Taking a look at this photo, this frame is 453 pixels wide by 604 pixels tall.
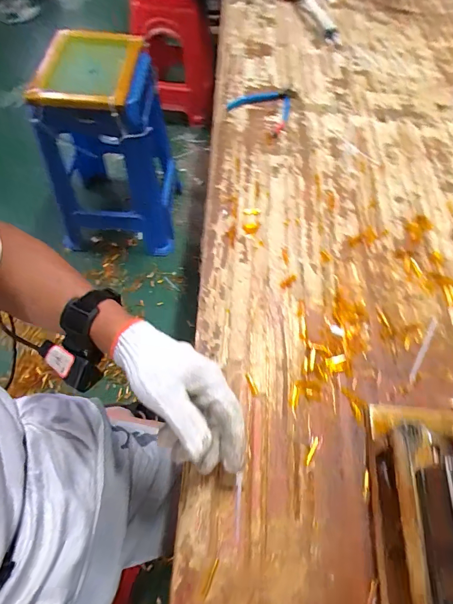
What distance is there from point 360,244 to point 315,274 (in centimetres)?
8.7

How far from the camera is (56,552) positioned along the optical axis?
16.37 inches

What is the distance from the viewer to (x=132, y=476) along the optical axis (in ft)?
1.674

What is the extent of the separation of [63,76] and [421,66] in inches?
40.72

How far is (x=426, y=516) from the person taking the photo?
269mm

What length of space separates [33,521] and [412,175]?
0.716 metres

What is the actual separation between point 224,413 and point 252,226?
0.950ft

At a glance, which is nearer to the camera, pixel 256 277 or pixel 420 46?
pixel 256 277

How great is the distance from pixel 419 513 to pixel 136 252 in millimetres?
1261

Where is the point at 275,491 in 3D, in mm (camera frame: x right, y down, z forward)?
(48, 186, 359)

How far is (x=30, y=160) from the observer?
5.236 feet

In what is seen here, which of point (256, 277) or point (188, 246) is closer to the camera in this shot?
point (256, 277)

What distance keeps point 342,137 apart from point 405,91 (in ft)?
0.632

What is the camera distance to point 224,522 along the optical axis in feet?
1.121

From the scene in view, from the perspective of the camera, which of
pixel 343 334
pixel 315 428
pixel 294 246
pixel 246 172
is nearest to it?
pixel 315 428

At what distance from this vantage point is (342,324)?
0.455 metres

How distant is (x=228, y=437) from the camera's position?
0.328 m

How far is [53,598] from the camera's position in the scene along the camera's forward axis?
1.323 ft

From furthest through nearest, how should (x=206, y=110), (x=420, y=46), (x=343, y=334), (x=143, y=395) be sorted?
(x=206, y=110)
(x=420, y=46)
(x=343, y=334)
(x=143, y=395)

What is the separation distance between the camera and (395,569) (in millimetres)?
316

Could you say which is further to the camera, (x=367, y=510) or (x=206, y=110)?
(x=206, y=110)

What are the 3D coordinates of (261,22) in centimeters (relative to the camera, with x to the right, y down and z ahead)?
(7.8, -62.4, 81.7)

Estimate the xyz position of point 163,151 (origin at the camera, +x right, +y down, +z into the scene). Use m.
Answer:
(-0.257, -0.610, 1.478)
